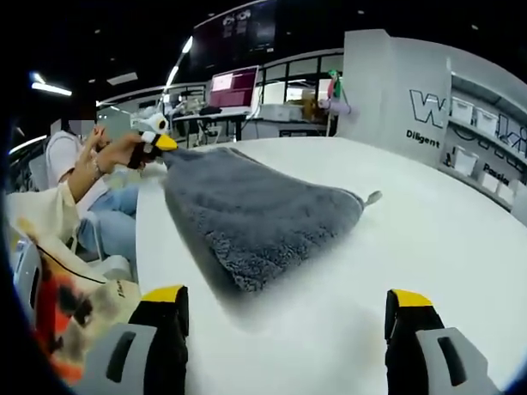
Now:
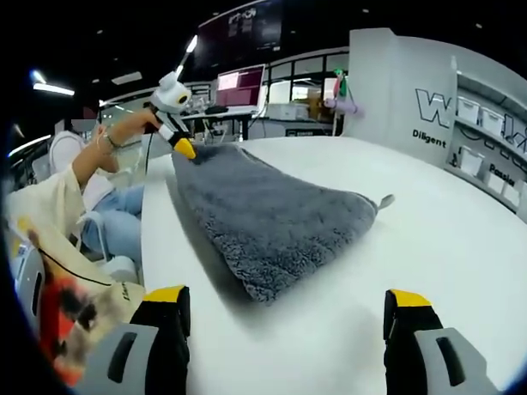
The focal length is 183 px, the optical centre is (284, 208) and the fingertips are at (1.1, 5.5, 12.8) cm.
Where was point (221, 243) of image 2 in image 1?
[212, 239]
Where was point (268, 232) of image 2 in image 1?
[256, 227]
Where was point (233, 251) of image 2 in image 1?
[222, 245]
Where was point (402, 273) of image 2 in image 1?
[391, 268]
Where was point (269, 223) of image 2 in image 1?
[258, 219]
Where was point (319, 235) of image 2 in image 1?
[305, 229]
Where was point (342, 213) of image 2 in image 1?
[329, 208]
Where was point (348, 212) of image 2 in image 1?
[335, 207]
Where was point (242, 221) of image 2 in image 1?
[231, 218]
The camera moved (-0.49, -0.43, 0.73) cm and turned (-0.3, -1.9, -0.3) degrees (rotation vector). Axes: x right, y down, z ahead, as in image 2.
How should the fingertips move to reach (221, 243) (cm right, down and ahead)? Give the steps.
Same point in image 1: (212, 239)
Lens distortion: small
Corrected for the turn = (212, 239) rotated by (0.3, 1.9, 0.3) degrees = (219, 237)
Parallax in y = 237 - 243 = -6 px, too small to triangulate
Depth by eye ≈ 14.3 cm
Right of the camera ≈ -5.2 cm
Down from the camera ≈ 2.9 cm
From the fingertips = (right, down, depth) - fingertips = (-5.2, 2.9, 14.3) - (1.1, 5.5, 12.8) = (-6.3, -2.6, 1.5) cm
Would the fingertips close on that exact spot? no
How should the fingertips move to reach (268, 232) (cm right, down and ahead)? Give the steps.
Same point in image 1: (256, 227)
Lens distortion: small
Corrected for the turn = (256, 227) rotated by (0.3, 1.9, 0.3) degrees = (262, 226)
Parallax in x = 262 - 268 = -6 px, too small to triangulate
Depth by eye ≈ 15.5 cm
Right of the camera = (x - centre x) * depth / focal length = (268 - 284) * 15.5 / 183 = -1.4 cm
Down from the camera = (y - centre y) * depth / focal length = (232 - 208) * 15.5 / 183 = 2.0 cm
From the fingertips = (right, down, depth) - fingertips = (-1.4, 2.0, 15.5) - (1.1, 5.5, 12.8) = (-2.5, -3.5, 2.7) cm
Would the fingertips close on that exact spot? no
